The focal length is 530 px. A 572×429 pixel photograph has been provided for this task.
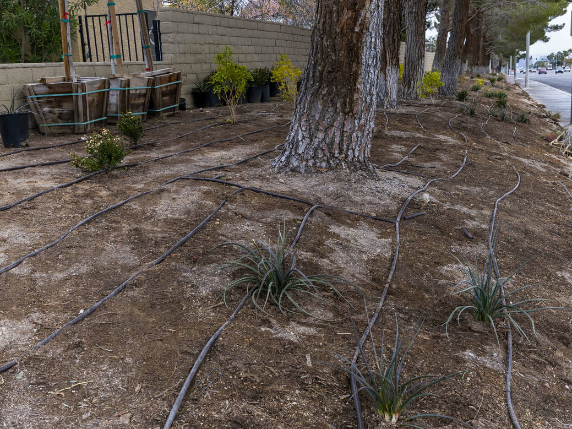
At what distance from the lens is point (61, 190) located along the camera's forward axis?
4.64m

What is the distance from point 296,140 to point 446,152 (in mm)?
3065

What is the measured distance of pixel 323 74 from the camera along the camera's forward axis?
16.9ft

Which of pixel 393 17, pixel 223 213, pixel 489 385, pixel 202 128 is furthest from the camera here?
pixel 393 17

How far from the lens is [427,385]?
7.27ft

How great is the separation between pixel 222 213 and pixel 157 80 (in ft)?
16.4

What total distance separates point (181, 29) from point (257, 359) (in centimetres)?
906

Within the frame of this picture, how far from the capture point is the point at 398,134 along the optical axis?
8382mm

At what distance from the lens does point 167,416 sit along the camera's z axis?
214 cm

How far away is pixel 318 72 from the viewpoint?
16.9 ft

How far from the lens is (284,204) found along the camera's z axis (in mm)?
4494

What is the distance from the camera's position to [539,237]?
471 centimetres

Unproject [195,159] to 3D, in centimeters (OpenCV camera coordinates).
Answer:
(-102, -62, 603)

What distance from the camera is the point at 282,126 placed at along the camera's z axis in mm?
8364

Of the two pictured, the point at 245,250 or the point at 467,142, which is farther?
the point at 467,142

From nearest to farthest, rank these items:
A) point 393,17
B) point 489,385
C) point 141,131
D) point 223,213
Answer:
point 489,385
point 223,213
point 141,131
point 393,17

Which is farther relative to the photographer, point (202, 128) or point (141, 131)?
point (202, 128)

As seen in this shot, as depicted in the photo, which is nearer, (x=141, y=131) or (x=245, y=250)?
(x=245, y=250)

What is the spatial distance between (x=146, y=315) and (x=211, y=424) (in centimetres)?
88

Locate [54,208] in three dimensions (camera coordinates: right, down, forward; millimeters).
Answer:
(-1814, -48, 4226)

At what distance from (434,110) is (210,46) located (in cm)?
505

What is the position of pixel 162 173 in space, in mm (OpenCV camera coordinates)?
(-1223, -403, 5287)

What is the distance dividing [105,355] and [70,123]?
5366mm
